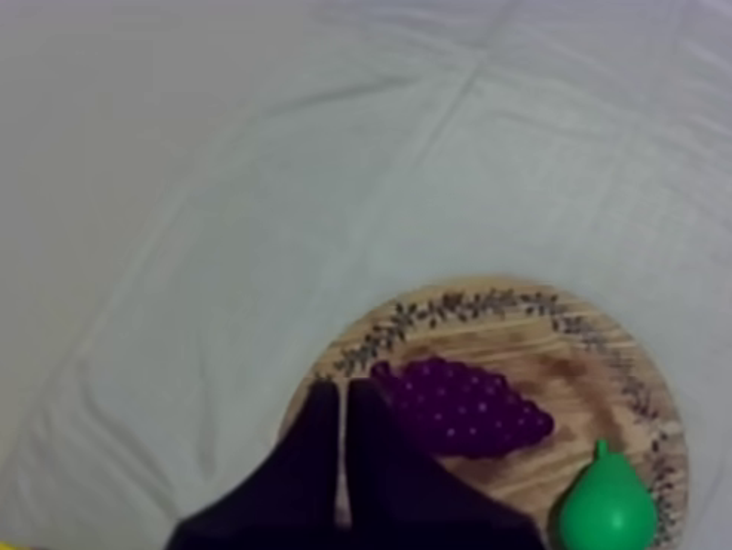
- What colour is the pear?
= Bright green
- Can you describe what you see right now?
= My dark gripper is over a round wooden board with a leafy border, holding what look like toy grapes and a toy pear, on a pale, wrinkled cloth.
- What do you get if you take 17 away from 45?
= Taking 17 away from 45 leaves 28.
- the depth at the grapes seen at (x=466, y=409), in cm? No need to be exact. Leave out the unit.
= 39
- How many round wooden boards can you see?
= Just one
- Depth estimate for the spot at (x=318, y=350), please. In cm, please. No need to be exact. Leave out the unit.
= 48
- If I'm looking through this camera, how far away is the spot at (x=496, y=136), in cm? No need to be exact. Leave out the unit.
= 51
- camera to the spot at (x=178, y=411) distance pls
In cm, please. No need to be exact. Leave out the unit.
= 48
